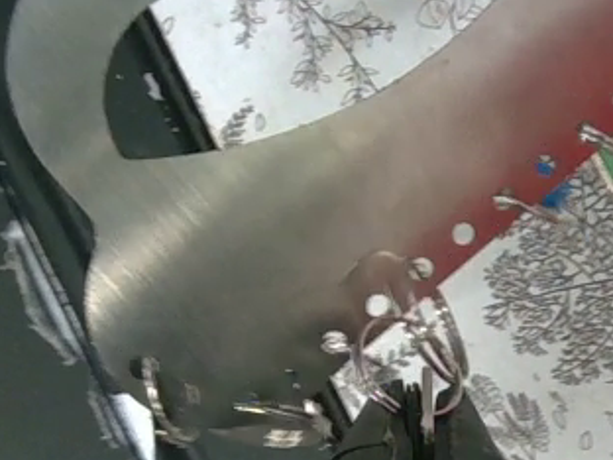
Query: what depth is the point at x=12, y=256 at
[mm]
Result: Maybe 292 mm.
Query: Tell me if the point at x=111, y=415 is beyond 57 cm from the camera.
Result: No.
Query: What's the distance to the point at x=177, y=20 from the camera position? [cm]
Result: That's 28.1 cm.
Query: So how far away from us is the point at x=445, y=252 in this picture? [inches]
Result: Close to 5.9 in.
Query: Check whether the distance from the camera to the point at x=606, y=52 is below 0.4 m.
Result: Yes.
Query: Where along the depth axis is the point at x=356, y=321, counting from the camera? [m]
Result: About 0.148 m from the camera.
